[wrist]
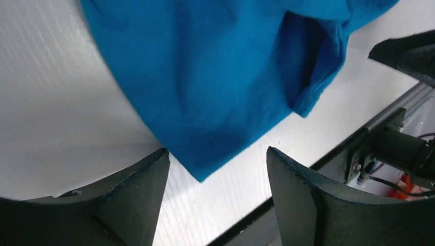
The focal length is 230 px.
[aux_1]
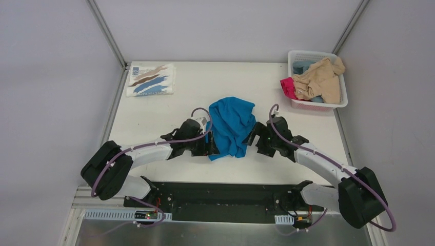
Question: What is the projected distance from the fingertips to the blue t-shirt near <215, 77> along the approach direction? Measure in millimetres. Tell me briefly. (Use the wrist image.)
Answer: 40 millimeters or so.

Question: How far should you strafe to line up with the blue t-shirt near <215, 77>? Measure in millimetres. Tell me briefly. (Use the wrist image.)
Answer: About 1 millimeter right.

